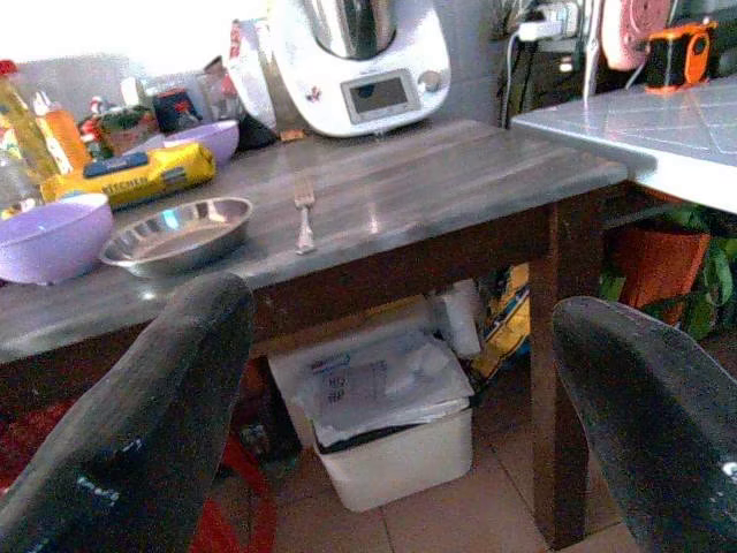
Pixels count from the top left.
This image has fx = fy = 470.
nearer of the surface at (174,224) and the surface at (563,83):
the surface at (174,224)
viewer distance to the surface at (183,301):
81 mm
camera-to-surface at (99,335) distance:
408 mm
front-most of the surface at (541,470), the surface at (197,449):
the surface at (197,449)
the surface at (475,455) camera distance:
1041 mm
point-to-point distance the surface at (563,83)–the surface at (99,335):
847 mm
